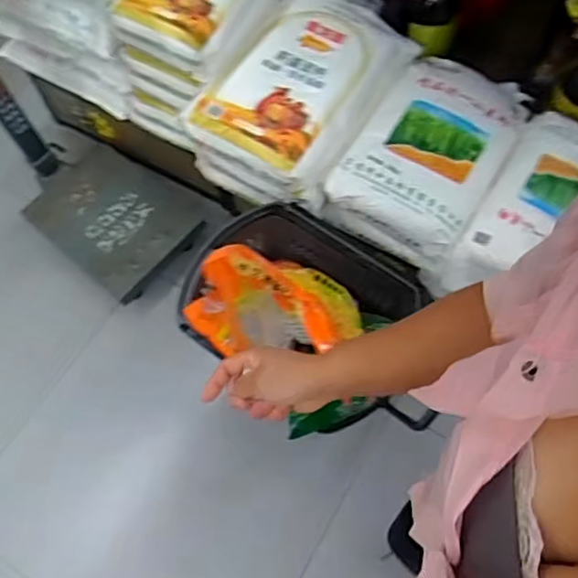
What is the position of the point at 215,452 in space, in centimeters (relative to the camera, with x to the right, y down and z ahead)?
(-17.9, 39.7, 143.3)

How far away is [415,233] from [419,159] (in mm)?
149

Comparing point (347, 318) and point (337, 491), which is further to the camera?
point (337, 491)

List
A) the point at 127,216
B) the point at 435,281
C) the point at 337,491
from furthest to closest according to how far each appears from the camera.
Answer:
the point at 127,216 → the point at 337,491 → the point at 435,281

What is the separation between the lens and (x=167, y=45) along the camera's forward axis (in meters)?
1.184

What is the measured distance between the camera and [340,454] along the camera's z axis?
140.3 centimetres

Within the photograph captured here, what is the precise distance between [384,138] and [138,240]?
682 mm

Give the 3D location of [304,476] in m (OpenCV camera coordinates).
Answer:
(0.036, 0.448, 1.405)

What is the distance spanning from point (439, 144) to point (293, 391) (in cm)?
80.8

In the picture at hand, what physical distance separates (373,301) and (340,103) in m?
0.415

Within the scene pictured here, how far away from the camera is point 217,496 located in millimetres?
1406

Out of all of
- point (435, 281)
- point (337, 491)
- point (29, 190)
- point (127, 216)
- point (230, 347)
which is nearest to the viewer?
point (230, 347)

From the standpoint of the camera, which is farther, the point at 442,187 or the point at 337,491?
the point at 337,491

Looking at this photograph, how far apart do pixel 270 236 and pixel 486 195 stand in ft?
1.469

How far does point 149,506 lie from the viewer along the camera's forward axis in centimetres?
141.9

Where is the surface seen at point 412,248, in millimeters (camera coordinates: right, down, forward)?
(258, -85, 1237)

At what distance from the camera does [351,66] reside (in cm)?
122.3

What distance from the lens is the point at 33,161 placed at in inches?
63.01

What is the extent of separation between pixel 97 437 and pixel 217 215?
654 millimetres

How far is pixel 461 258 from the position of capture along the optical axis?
1.203 m

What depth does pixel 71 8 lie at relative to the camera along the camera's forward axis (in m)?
1.282

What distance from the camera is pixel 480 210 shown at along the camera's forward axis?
45.67 inches

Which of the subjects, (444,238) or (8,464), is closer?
(444,238)
